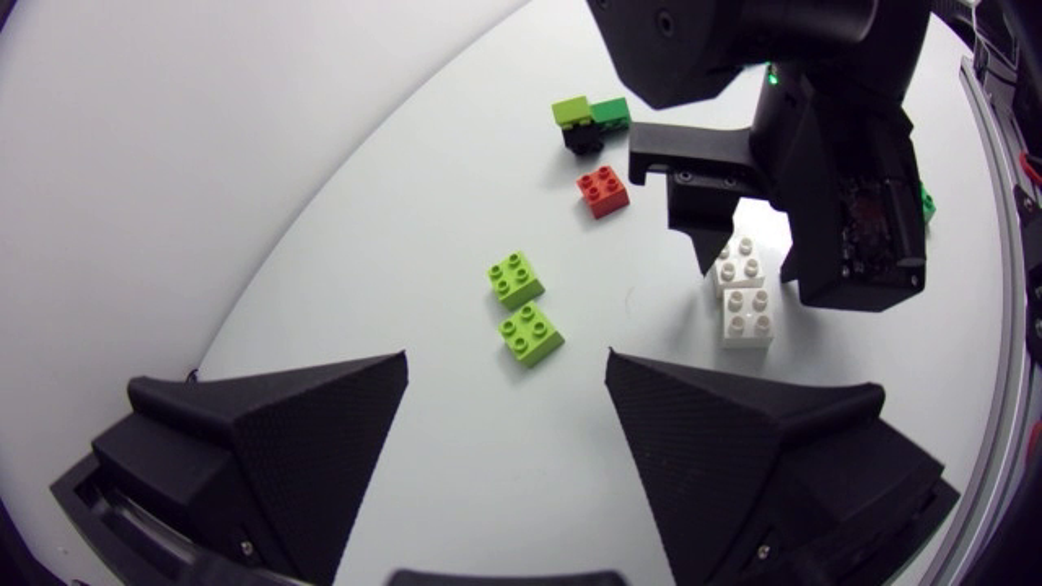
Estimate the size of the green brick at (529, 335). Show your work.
Physical span ~ 3.6 cm
Edge pixels: (513, 314), (546, 356)
Apparent span = sqrt((546 - 513)**2 + (356 - 314)**2) = 53 px
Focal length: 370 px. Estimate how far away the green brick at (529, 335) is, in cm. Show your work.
Distance from the camera = focal length * physical span / apparent span = 370 * 3.6 / 53 = 25.1 cm
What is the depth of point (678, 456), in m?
0.067
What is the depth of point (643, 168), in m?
0.141
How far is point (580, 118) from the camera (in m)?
0.289
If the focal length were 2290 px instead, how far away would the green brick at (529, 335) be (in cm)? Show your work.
Distance from the camera = focal length * physical span / apparent span = 2290 * 3.6 / 53 = 155.5 cm
